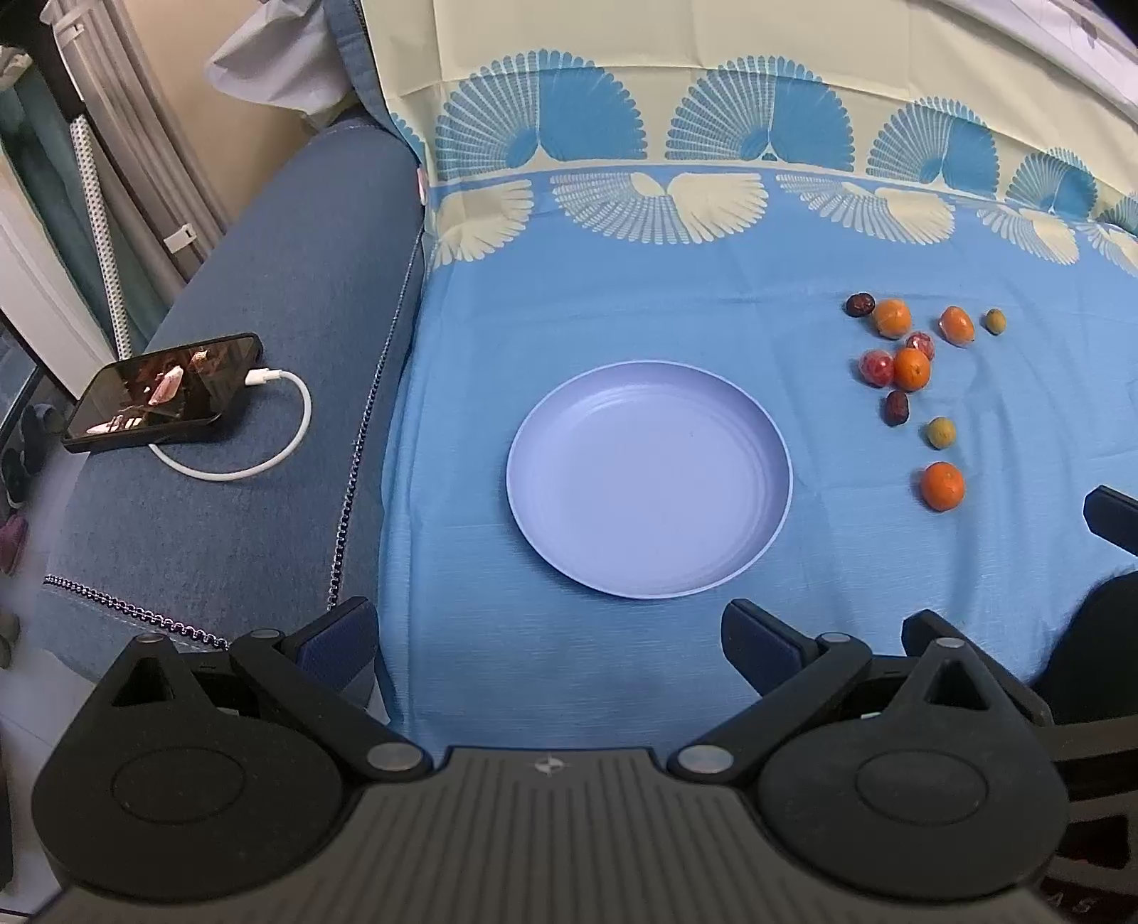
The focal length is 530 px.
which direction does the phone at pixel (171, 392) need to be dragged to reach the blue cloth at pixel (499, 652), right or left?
right

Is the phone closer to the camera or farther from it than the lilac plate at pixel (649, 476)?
closer

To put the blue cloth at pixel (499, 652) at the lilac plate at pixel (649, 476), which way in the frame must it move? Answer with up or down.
up

